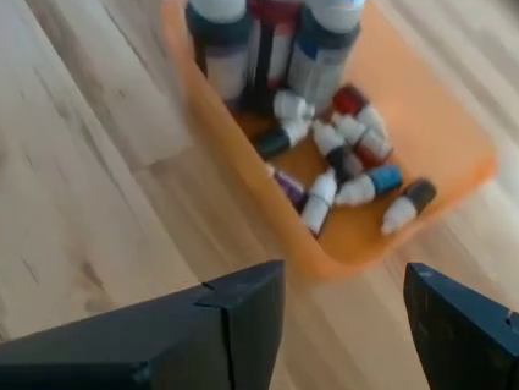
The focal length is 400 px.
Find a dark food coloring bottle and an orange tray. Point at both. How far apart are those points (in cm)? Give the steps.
Dark food coloring bottle: pixel (216, 14), depth ~ 19.8 cm
Orange tray: pixel (445, 153), depth ~ 30.6 cm
Difference in the image plane ~ 16.0 cm
Depth difference = 30.6 - 19.8 = 10.8 cm
Straight-line distance = sqrt(difference in the image plane**2 + depth difference**2) = sqrt(16.0**2 + 10.8**2) = 19.3 cm
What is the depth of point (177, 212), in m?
0.246
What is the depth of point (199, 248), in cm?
24.1
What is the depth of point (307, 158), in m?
0.276
